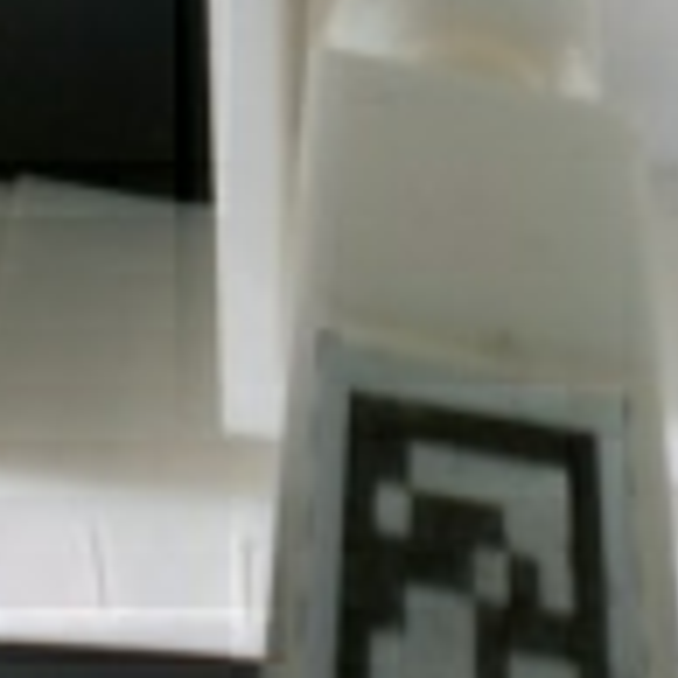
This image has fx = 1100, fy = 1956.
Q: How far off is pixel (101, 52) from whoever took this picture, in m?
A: ~0.150 m
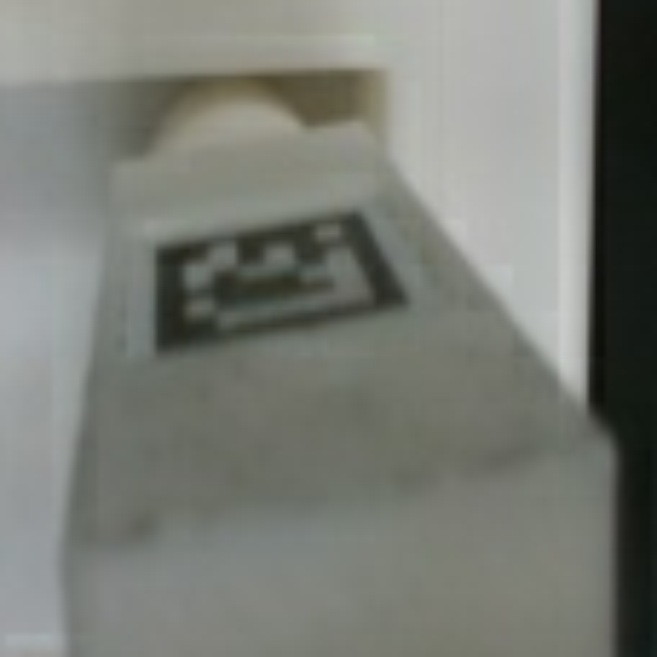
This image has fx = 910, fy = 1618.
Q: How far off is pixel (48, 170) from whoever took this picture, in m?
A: ~0.136 m
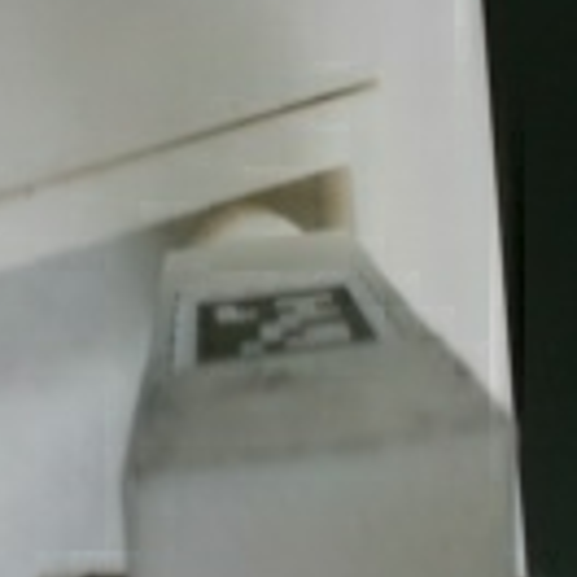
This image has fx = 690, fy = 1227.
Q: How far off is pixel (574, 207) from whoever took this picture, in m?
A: ~0.164 m
